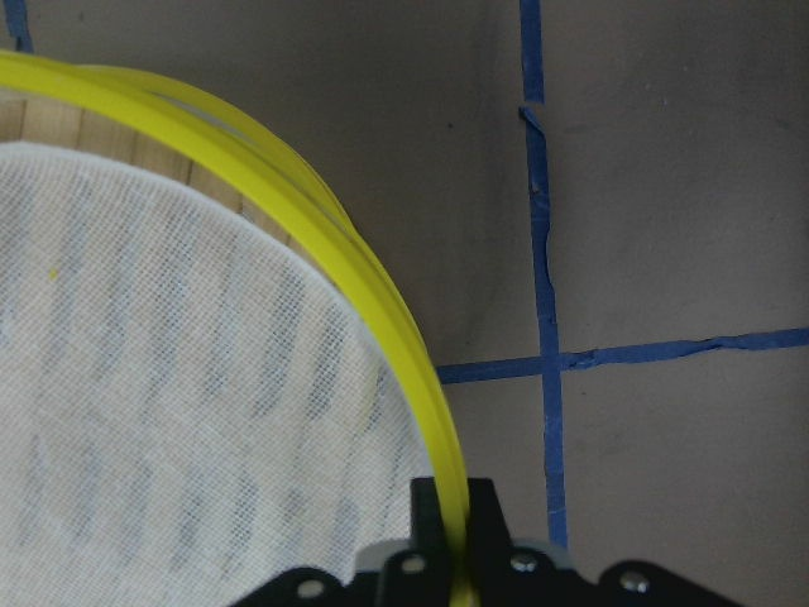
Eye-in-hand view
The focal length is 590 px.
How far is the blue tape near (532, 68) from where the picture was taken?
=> 28.8 centimeters
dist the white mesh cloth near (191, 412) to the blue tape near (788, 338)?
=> 30.9 centimeters
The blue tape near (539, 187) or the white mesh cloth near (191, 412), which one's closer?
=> The white mesh cloth
